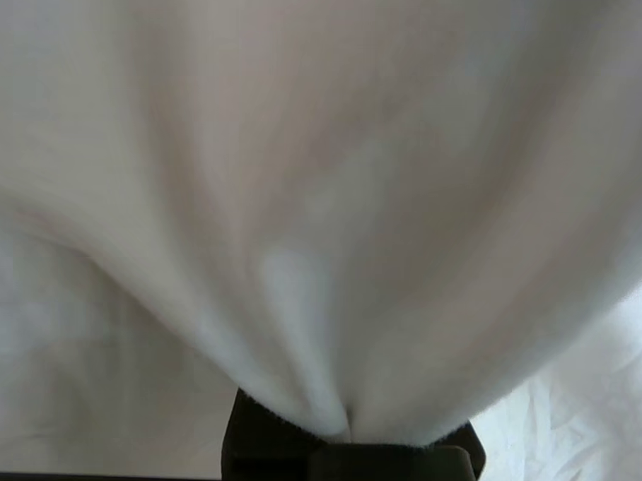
range the spot at 599,450 to the spot at 558,456 (cm) = 1.4
estimated depth of the spot at 558,456 (cm) = 18.4
the spot at 508,425 observed depth (cm) = 17.9
the spot at 534,465 range from camera (cm) = 18.5
